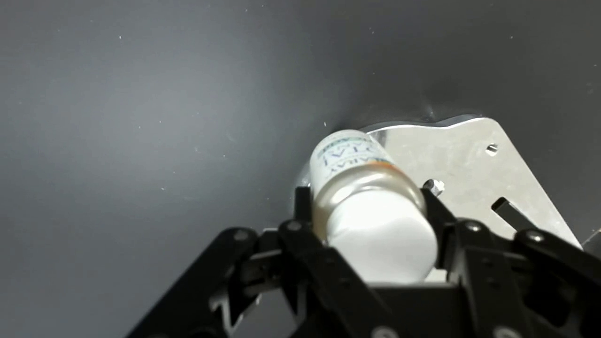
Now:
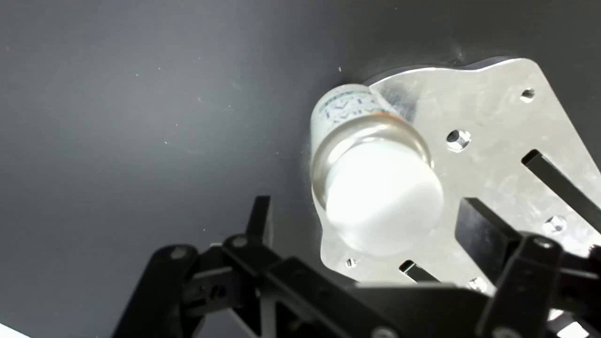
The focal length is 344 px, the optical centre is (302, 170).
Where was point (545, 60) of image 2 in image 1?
[507, 118]
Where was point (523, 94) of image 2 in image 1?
[488, 148]
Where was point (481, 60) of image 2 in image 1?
[450, 117]
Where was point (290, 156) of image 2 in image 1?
[279, 201]
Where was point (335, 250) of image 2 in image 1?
hidden
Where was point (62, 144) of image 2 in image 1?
[63, 189]
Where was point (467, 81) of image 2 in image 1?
[438, 137]
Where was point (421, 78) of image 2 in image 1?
[397, 133]
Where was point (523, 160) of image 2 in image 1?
[492, 207]
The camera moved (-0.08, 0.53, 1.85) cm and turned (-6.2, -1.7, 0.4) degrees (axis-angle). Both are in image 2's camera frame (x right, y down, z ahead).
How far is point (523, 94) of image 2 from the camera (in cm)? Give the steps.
In image 1: (488, 148)
Lens distortion: small
With the camera's turn undone = (488, 148) rotated by (6.2, 1.7, -0.4) degrees = (504, 108)
Shift in x = 504 - 523 = -19 px
Pixels from centre = 504 - 302 = 202 px
Depth = (focal length × move right - pixels from centre × move ahead) / shift = (344 × (-0.08) - 202 × 1.85) / (-19) = (-27.52 - 373.7) / (-19) = -401.22 / (-19) = 21.1 cm
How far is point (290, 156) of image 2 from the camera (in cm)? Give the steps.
In image 1: (279, 201)
Lens distortion: small
With the camera's turn undone = (279, 201) rotated by (6.2, 1.7, -0.4) degrees = (289, 164)
Shift in y = 164 - 156 = 8 px, too small to triangulate
Depth by eye ≈ 24.2 cm
